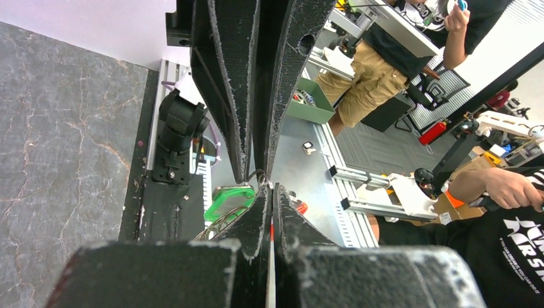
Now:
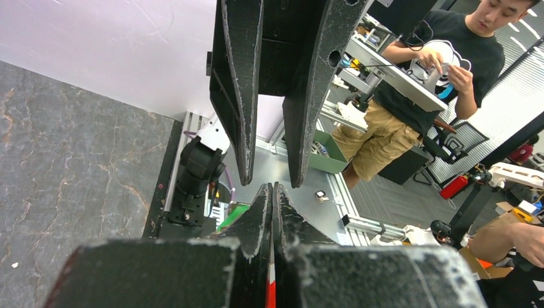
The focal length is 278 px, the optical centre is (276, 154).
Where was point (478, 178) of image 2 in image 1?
[465, 126]
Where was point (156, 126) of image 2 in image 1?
[128, 76]
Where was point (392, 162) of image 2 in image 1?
[377, 108]
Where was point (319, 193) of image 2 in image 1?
[307, 144]
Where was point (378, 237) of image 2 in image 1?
[364, 186]
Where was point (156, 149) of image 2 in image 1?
[131, 103]
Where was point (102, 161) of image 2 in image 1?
[70, 118]
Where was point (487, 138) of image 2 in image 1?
[468, 84]
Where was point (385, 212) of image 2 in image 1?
[366, 159]
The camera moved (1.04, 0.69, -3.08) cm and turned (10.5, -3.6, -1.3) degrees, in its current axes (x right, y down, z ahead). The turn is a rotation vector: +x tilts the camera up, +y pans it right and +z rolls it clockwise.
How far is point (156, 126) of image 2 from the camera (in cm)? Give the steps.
Same point in image 1: (128, 76)
Lens distortion: small
Without the rotation = (128, 76) rotated by (-10.5, 3.6, 1.3) degrees = (155, 127)
Parallax in x = 155 − 156 = -1 px, too small to triangulate
Estimated depth ≈ 73.7 cm
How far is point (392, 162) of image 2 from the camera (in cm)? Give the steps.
Same point in image 1: (377, 108)
Lens distortion: small
Without the rotation = (377, 108) rotated by (-10.5, 3.6, 1.3) degrees = (396, 161)
Parallax in x = 396 − 392 = 4 px, too small to triangulate
Estimated depth ≈ 312.3 cm
